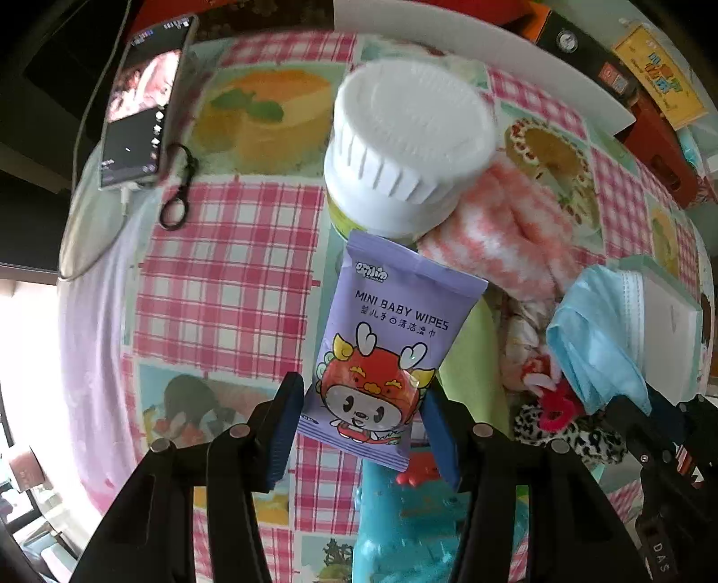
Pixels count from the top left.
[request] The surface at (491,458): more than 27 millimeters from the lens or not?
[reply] Yes
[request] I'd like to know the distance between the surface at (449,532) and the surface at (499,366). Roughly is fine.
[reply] Around 98 millimeters
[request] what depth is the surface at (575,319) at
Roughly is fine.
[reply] Around 102 millimeters
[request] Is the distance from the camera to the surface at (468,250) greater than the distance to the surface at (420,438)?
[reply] No
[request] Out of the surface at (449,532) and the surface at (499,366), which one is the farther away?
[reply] The surface at (499,366)
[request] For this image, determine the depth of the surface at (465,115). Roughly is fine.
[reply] Around 62 millimeters
